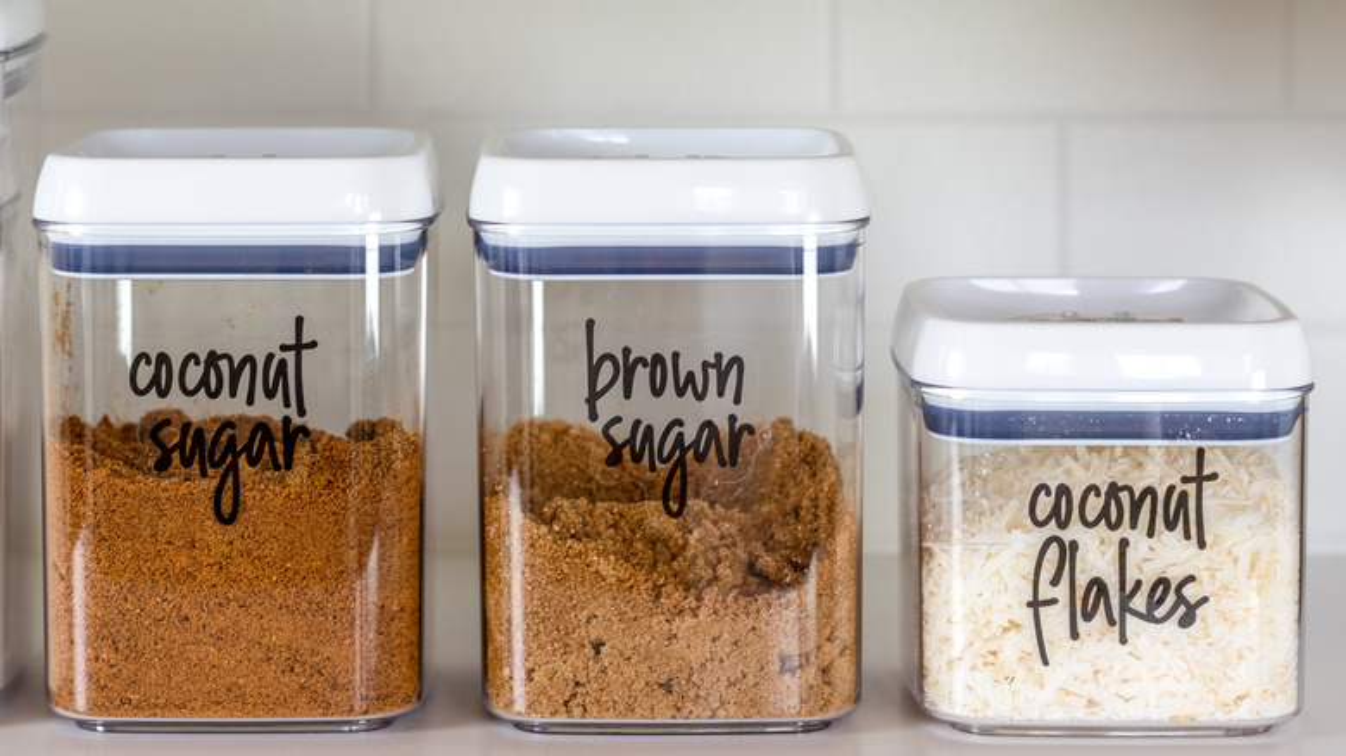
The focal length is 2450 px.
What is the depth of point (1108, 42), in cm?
89.2
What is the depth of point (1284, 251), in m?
0.906
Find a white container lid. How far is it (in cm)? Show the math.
Pixel: (1100, 333)
Edges: (893, 330), (1307, 344)
Apparent size = sqrt((1307 - 893)**2 + (344 - 330)**2) = 414 px
Physical size ~ 11.9 cm
Distance from the camera = focal length * physical size / apparent size = 2450 * 11.9 / 414 = 70.4 cm
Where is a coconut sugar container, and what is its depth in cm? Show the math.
Pixel: (237, 425)
Edges: (232, 725), (242, 130)
Apparent size = sqrt((242 - 232)**2 + (725 - 130)**2) = 595 px
Physical size ~ 17.3 cm
Distance from the camera = focal length * physical size / apparent size = 2450 * 17.3 / 595 = 71.2 cm
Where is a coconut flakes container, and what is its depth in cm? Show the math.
Pixel: (1103, 503)
Edges: (1065, 278), (1141, 730)
Apparent size = sqrt((1141 - 1065)**2 + (730 - 278)**2) = 458 px
Physical size ~ 13.3 cm
Distance from the camera = focal length * physical size / apparent size = 2450 * 13.3 / 458 = 71.1 cm
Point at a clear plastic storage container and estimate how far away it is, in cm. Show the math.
Pixel: (672, 425)
Edges: (666, 130), (672, 725)
Apparent size = sqrt((672 - 666)**2 + (725 - 130)**2) = 595 px
Physical size ~ 17.3 cm
Distance from the camera = focal length * physical size / apparent size = 2450 * 17.3 / 595 = 71.2 cm
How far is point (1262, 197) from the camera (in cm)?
90.3
